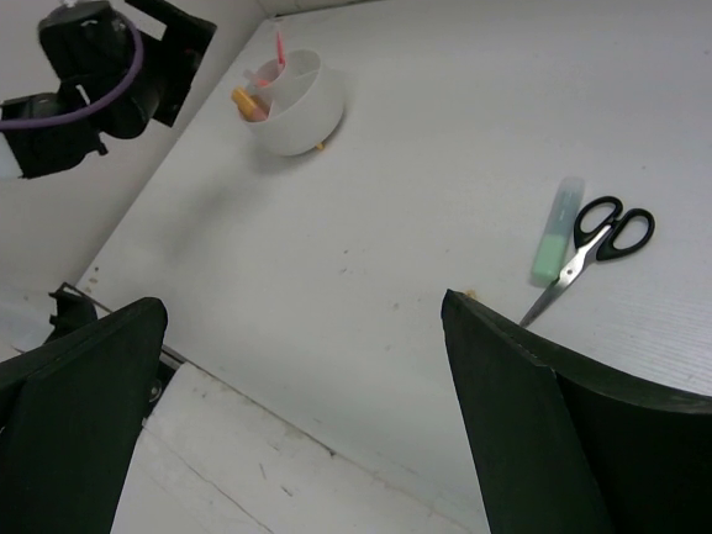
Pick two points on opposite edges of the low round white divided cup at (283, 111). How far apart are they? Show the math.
Real span ≈ 14.2 cm
Edges: (257, 138), (327, 68)
Span in the image = √((327 − 257)² + (138 − 68)²) = 99 px
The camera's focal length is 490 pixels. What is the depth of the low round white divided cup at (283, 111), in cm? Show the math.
Distance = focal length × real span / span in the image = 490 × 14.2 / 99 = 70.3 cm
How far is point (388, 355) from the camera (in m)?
0.50
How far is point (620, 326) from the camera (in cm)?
40.7
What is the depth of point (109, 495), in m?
0.11
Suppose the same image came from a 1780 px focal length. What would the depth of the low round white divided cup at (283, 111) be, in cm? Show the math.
Distance = focal length × real span / span in the image = 1780 × 14.2 / 99 = 255.3 cm
